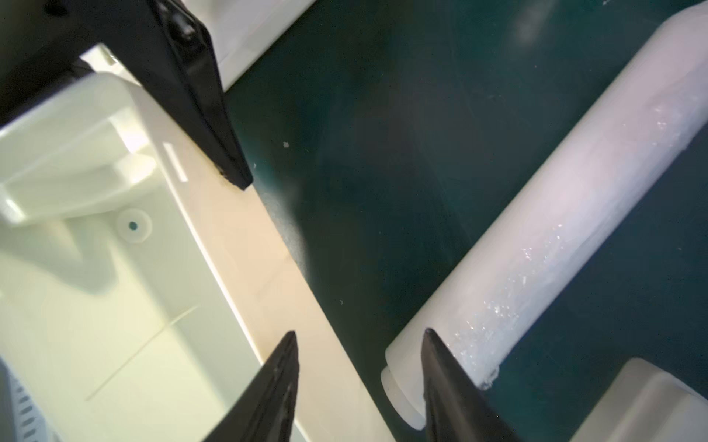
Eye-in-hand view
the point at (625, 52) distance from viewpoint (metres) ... 0.207
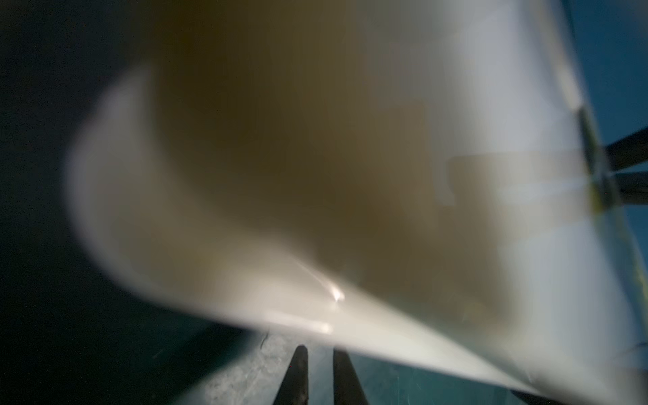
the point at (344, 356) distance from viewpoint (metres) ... 0.084
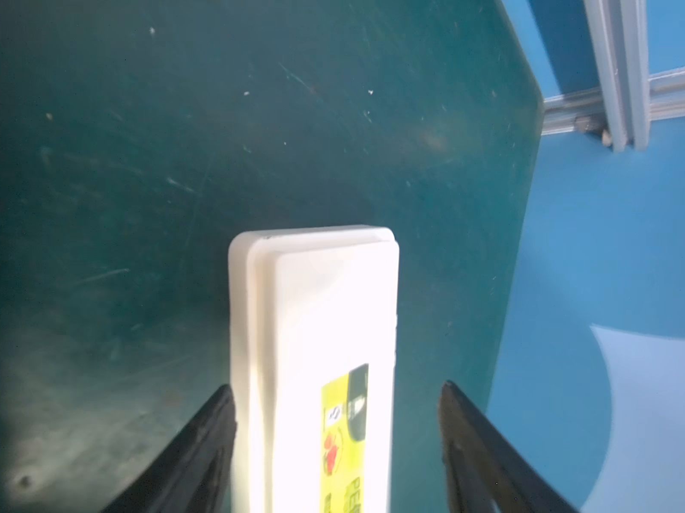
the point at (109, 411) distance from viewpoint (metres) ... 0.103
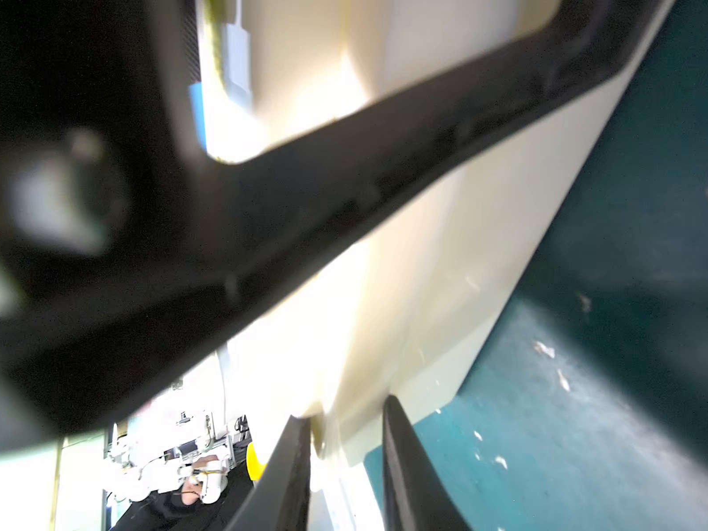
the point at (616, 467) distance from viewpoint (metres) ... 0.090
